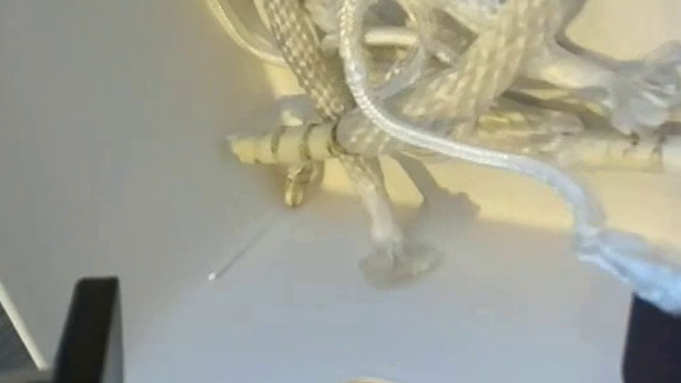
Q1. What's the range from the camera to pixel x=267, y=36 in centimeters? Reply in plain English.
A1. Roughly 40.2 centimetres from the viewpoint.

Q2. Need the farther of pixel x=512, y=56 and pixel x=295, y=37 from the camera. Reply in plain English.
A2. Pixel x=295, y=37, it's more distant.

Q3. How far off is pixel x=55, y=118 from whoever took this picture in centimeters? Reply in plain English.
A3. 33.5 centimetres.

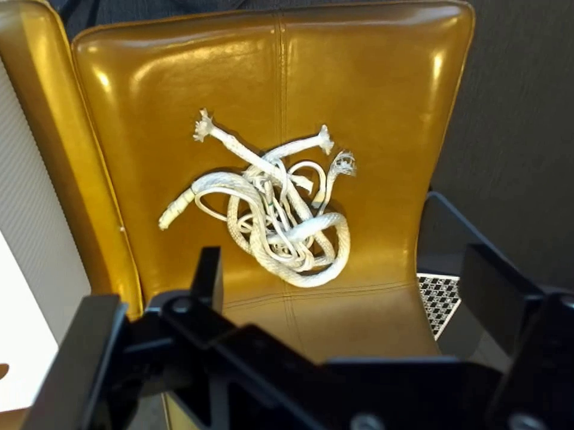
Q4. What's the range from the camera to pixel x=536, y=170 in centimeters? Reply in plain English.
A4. Roughly 131.1 centimetres from the viewpoint.

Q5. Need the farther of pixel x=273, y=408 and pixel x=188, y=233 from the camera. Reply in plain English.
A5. Pixel x=188, y=233, it's more distant.

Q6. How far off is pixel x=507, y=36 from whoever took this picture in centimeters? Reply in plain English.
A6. 107.3 centimetres.

